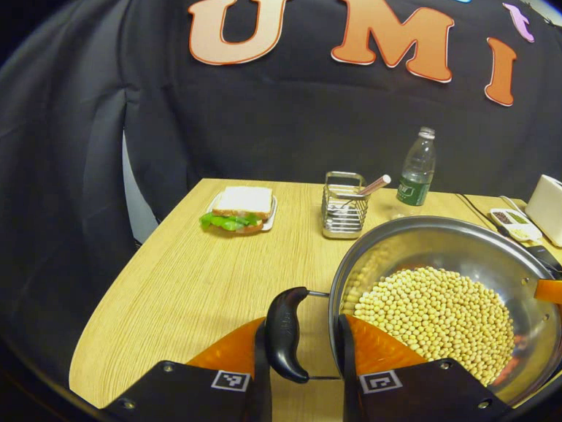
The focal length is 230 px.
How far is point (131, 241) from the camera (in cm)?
58.8
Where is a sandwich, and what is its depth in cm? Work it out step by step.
Position in the image: (240, 212)
Opposite edges: (211, 208), (270, 211)
Size in pixels = sqrt((270 - 211)**2 + (211 - 208)**2) = 59 px
Real size ~ 10.4 cm
Distance = focal length * real size / size in pixels = 230 * 10.4 / 59 = 40.5 cm
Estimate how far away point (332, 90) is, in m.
0.550
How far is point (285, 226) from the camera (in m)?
0.434
